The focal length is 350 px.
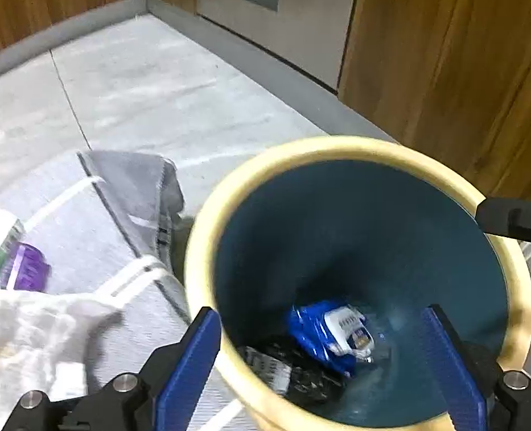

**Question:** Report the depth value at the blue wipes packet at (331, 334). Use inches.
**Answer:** 13.3 in

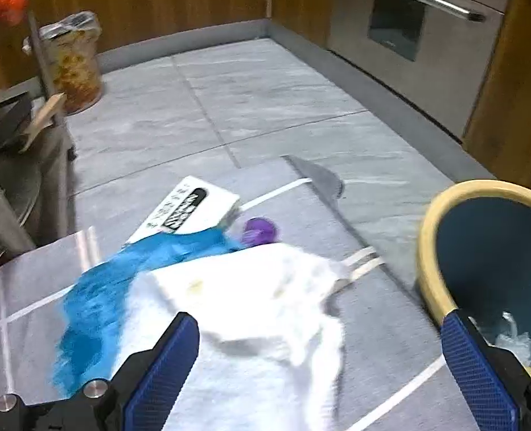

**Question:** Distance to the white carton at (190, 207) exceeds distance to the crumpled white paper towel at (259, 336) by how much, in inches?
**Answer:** 6.1 in

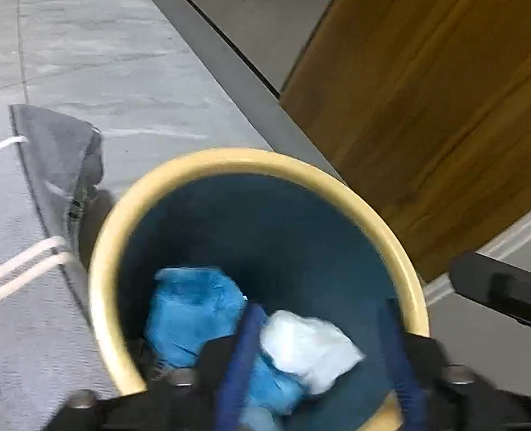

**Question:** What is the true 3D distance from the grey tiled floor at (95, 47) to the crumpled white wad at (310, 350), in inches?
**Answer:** 32.6 in

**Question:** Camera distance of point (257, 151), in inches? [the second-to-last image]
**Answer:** 33.0 in

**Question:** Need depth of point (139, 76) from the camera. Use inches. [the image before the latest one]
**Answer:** 47.0 in

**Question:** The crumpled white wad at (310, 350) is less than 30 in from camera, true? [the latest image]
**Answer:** yep

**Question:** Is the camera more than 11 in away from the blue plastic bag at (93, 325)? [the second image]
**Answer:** nope

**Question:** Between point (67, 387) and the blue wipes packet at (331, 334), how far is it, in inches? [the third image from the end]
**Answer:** 10.0 in

